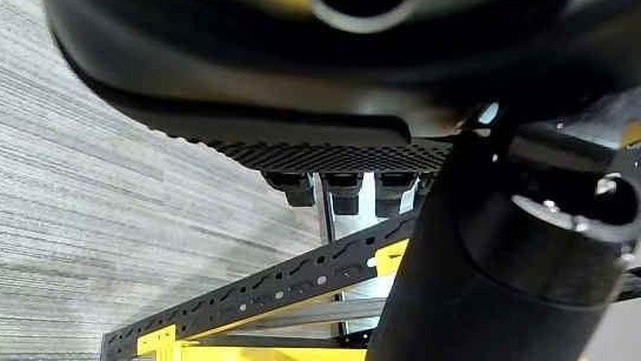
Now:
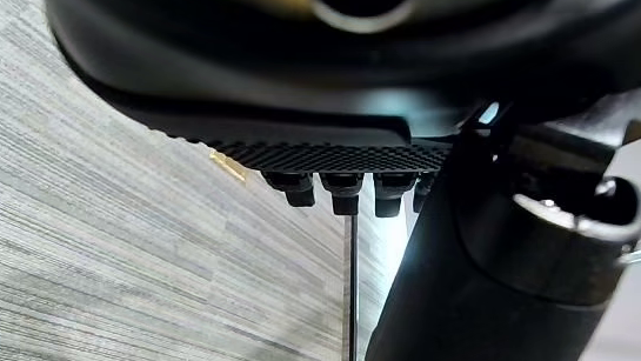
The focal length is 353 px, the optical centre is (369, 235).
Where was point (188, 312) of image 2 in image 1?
[146, 215]
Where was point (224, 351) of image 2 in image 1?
[194, 251]
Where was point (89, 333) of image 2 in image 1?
[41, 239]
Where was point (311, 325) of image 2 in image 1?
[284, 223]
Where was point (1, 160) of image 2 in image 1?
out of view
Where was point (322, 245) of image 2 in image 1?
hidden
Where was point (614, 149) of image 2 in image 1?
on the gripper
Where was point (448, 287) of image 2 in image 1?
on the gripper
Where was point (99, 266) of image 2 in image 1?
[29, 174]
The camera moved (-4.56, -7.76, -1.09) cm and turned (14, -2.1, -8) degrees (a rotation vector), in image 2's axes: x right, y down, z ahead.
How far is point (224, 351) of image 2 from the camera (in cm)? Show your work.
In image 1: (194, 251)
Lens distortion: small
With the camera's turn undone = (194, 251) rotated by (-14, 2.1, 8) degrees = (198, 314)
Disparity in y = 314 - 351 = -37 px
Pixels from centre = 314 - 235 = 79 px
Depth = (focal length * move down - pixels from centre * move ahead) / disparity = (353 * (-7.76) - 79 * (-1.09)) / (-37) = (-2739.28 - (-86.11)) / (-37) = -2653.17 / (-37) = 71.7 cm
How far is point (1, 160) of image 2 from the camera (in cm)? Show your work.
In image 1: out of view, so can't triangulate
Estimated depth ~ 51.4 cm
